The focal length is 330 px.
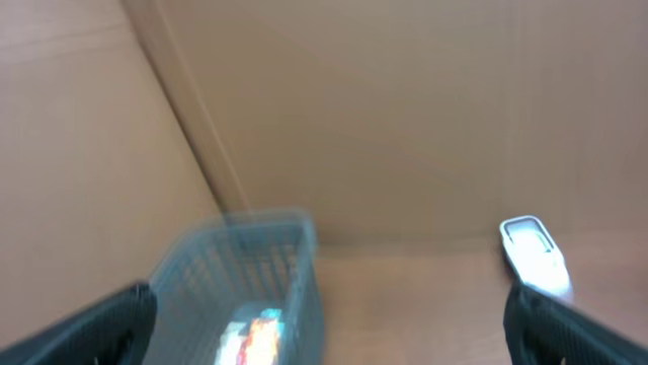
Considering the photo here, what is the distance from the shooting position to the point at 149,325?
91 mm

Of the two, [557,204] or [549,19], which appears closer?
[549,19]

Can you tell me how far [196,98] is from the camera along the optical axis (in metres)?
0.789

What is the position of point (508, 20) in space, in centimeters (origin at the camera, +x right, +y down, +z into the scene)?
(31.3, -27.7, 55.6)

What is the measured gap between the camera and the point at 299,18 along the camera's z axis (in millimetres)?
632

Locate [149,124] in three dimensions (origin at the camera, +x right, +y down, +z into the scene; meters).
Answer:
(-0.398, -0.133, 0.741)

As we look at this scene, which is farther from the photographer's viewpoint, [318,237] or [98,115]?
[318,237]

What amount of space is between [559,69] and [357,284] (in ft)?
2.096

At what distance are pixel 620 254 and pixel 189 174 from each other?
104.4 cm

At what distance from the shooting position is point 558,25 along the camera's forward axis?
1.786 feet

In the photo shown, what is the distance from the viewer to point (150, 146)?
738mm

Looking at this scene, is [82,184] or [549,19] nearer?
[549,19]

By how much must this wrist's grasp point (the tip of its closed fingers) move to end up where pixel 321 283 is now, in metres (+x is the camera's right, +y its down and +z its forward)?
(-0.010, 0.239, 0.802)

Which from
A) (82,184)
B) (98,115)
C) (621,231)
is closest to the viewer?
(82,184)

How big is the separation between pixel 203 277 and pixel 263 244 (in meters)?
0.160

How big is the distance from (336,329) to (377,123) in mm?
478

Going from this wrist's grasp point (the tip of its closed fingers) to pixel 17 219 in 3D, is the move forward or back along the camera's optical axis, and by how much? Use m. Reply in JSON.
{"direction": "forward", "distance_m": 0.395}

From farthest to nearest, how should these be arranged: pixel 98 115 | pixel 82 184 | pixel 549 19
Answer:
pixel 98 115 → pixel 82 184 → pixel 549 19

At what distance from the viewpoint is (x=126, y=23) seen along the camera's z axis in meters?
0.704

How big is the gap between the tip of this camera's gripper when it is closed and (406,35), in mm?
614

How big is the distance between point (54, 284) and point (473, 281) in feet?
2.749

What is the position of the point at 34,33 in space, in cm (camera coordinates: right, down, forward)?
(-47.6, -24.4, 53.5)

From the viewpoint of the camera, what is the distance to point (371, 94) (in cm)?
68.2

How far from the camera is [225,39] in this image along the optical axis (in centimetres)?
69.1

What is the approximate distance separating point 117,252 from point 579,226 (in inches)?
38.48

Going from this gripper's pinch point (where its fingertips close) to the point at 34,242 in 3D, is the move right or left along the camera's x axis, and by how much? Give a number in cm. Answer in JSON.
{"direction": "left", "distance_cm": 45.1}

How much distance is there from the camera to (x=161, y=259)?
28.88 inches
